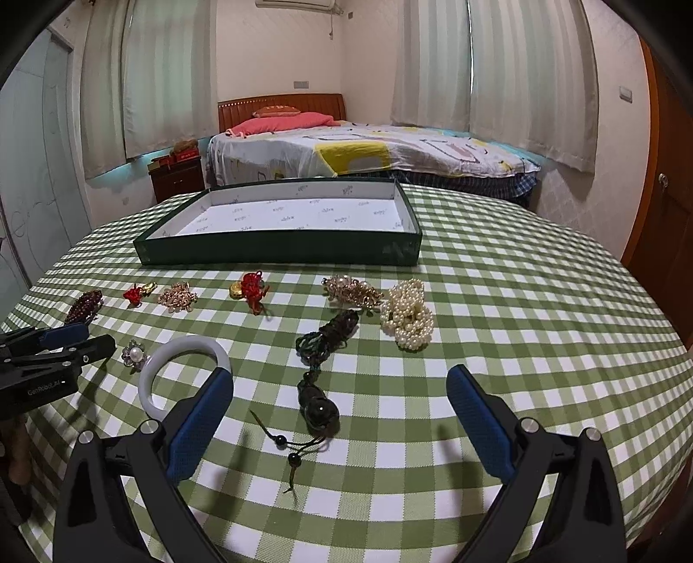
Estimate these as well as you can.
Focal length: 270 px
| camera distance pixel (307,116) minus pixel (378,298) | 1731 millimetres |
| distance camera to pixel (353,478) | 104 millimetres |
| camera distance pixel (304,114) minus pixel (251,441) | 1820 millimetres |
| foreground pick, pixel (525,393) vs pixel (186,338) | pixel (525,393) |
| range pixel (525,393) to pixel (378,298) | 129 millimetres |
| point-to-point distance pixel (307,116)–pixel (251,441) | 2465 millimetres |
